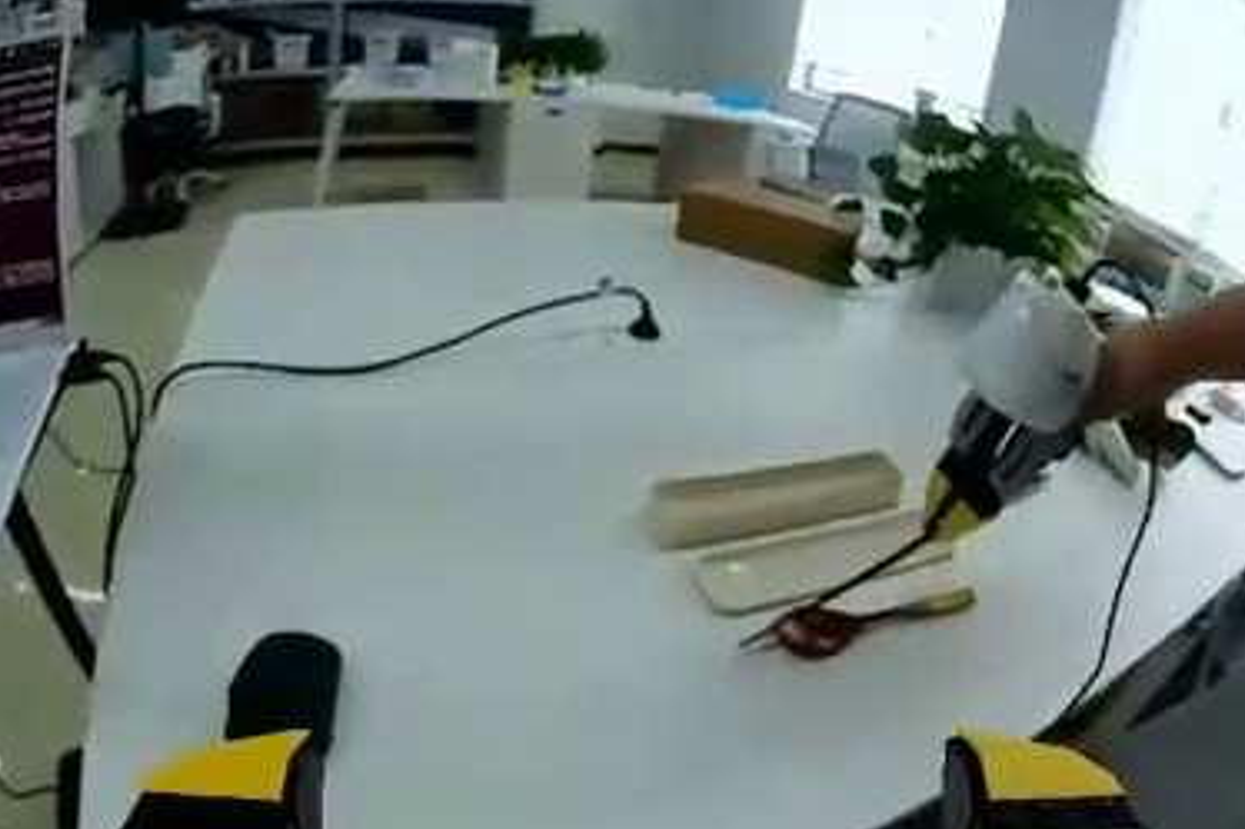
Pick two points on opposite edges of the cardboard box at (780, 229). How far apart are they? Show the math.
Real size ≈ 30.4 cm
Endpoints: (679, 199), (852, 251)
Apparent size = √((852 - 679)² + (251 - 199)²) = 181 px
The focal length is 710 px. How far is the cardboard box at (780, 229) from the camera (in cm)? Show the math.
Depth = focal length × real size / apparent size = 710 × 30.4 / 181 = 119.2 cm
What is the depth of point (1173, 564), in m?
0.59
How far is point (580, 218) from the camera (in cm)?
123.4
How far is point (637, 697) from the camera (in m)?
0.40
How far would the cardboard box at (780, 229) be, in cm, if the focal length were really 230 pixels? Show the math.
Depth = focal length × real size / apparent size = 230 × 30.4 / 181 = 38.6 cm
